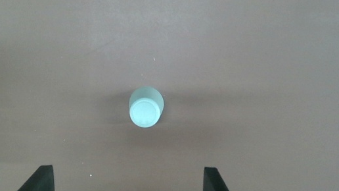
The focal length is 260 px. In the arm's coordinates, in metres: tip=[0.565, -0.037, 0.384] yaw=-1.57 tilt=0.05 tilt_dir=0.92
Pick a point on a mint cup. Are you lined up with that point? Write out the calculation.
Mint cup: at (146, 107)
Going straight down, the gripper lands at: (147, 98)
Error right in the image ~ 0.000 m
Error up in the image ~ -0.014 m
Image right, in the arm's axes = (cos(yaw), sin(yaw)) = (cos(-1.57), sin(-1.57)) = (0.001, -1.000)
Image up, in the arm's axes = (-sin(yaw), cos(yaw)) = (1.000, 0.001)
Move = error right * image right + error up * image up = 0.000 * (0.001, -1.000) + (-0.014) * (1.000, 0.001) = (-0.014, 0.000) m
Goal = tip + move = (0.565, -0.037) + (-0.014, 0.000) = (0.551, -0.037) m
Distance to move = sqrt((-0.014)**2 + 0.000**2) = 0.014 m
Lined up (within 0.02 m)? 0.014 < 0.02, so yes
